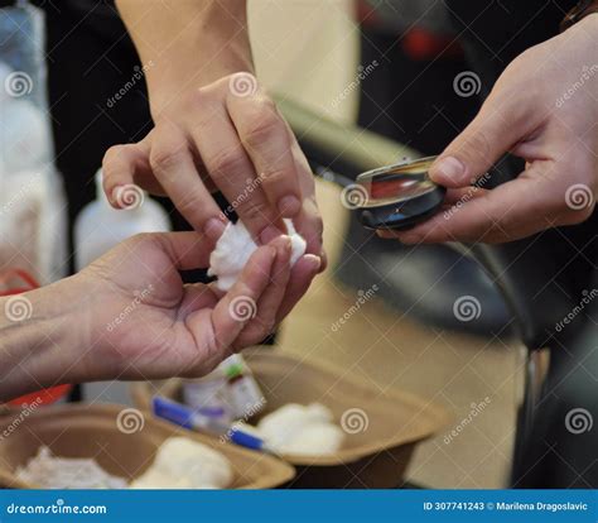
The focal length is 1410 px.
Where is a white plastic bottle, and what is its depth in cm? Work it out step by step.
Position in the image: (115, 222)
Edge pixels: (75, 241), (157, 202)
Apparent size = sqrt((157 - 75)**2 + (241 - 202)**2) = 91 px
Actual size ~ 6.9 cm
Distance = focal length * actual size / apparent size = 1410 * 6.9 / 91 = 106.9 cm
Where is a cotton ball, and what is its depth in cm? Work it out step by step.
Position in the image: (187, 466)
Edge pixels: (131, 484), (230, 466)
Apparent size = sqrt((230 - 131)**2 + (484 - 466)**2) = 101 px
Actual size ~ 7.3 cm
Distance = focal length * actual size / apparent size = 1410 * 7.3 / 101 = 101.9 cm
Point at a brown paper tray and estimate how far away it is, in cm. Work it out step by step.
Position in the image: (341, 398)
Edge pixels: (134, 385), (429, 436)
Apparent size = sqrt((429 - 134)**2 + (436 - 385)**2) = 299 px
Actual size ~ 22.1 cm
Distance = focal length * actual size / apparent size = 1410 * 22.1 / 299 = 104.2 cm
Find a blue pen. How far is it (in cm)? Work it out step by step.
Position in the image: (205, 423)
Edge pixels: (152, 402), (270, 450)
Apparent size = sqrt((270 - 152)**2 + (450 - 402)**2) = 127 px
Actual size ~ 9.5 cm
Distance = focal length * actual size / apparent size = 1410 * 9.5 / 127 = 105.5 cm
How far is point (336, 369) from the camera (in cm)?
107.5
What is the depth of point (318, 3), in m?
1.082
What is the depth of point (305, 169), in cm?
99.9
